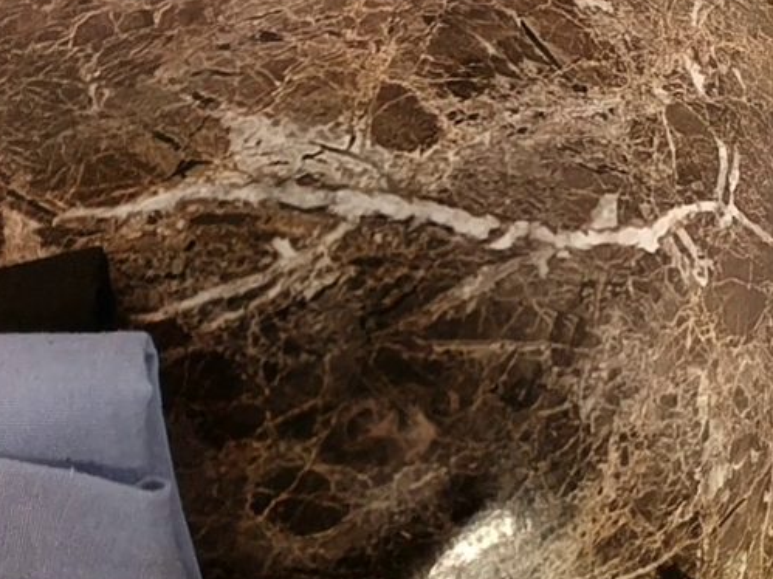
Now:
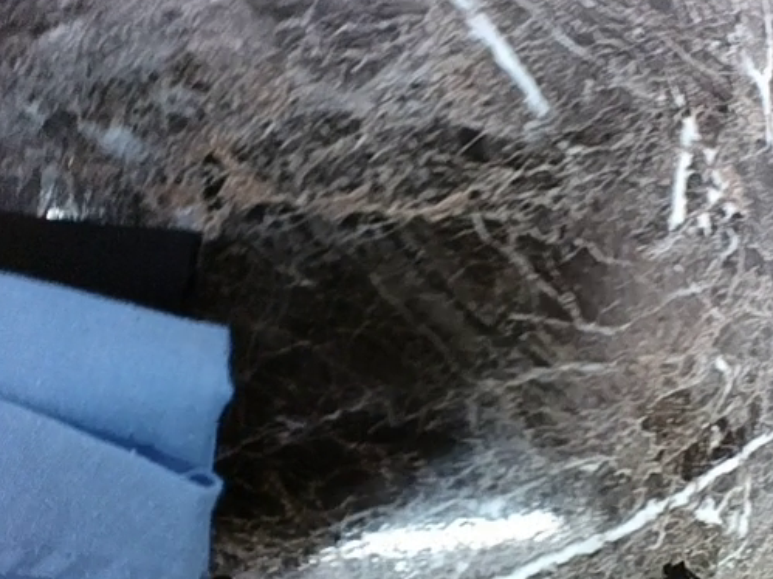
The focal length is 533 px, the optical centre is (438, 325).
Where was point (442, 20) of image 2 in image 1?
out of view
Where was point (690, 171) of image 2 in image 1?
out of view
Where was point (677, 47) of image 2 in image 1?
out of view
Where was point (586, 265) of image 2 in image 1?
out of view
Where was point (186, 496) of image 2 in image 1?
on the gripper
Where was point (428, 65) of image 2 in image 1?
out of view
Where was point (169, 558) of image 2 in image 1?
on the gripper
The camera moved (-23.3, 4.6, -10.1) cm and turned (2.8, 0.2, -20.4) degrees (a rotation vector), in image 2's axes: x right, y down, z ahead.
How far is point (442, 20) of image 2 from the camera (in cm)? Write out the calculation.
In image 1: out of view, so can't triangulate
Estimated depth ≈ 11.3 cm
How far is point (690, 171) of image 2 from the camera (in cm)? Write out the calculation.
In image 1: out of view, so can't triangulate
Estimated depth ≈ 14.9 cm
